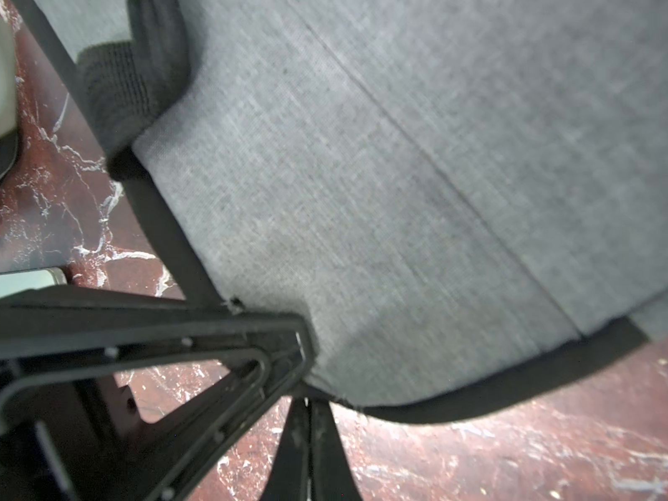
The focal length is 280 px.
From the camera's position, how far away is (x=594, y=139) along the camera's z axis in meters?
0.070

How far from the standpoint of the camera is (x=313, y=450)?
0.070m

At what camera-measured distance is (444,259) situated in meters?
0.079

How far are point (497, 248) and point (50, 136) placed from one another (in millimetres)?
281

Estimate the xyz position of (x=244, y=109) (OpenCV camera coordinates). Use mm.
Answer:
(-27, -40, 82)

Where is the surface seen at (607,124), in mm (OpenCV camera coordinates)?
(61, -26, 69)

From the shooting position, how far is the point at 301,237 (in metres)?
0.084

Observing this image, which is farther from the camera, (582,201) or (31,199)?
(31,199)

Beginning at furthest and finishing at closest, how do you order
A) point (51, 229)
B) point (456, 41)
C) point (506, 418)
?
point (51, 229) → point (506, 418) → point (456, 41)

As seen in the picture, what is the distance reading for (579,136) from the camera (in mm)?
70

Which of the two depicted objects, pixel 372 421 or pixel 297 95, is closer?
pixel 297 95

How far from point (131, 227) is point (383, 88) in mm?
173

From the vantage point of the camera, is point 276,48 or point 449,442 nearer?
point 276,48

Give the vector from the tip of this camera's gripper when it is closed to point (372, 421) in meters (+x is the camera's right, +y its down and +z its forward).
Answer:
(0.025, 0.023, 0.036)

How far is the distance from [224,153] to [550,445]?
0.481 feet

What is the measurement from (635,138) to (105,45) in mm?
141

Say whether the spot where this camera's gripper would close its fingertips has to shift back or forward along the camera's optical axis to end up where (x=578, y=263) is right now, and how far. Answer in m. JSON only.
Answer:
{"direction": "back", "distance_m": 0.017}

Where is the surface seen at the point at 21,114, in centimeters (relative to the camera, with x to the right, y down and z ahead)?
(-24.1, -9.8, 19.3)

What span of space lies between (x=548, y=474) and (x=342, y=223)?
11.5 cm

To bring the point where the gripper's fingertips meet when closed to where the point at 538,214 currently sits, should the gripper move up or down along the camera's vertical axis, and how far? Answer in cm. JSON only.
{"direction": "up", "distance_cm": 5.8}

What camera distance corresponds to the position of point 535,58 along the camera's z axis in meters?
0.070

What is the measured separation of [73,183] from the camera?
0.601 feet

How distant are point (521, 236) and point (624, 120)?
30 mm

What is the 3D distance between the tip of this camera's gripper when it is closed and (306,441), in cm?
2.3

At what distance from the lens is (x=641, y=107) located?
0.067 metres

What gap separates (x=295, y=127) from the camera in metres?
0.079

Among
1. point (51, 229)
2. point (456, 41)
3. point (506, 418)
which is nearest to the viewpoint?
point (456, 41)
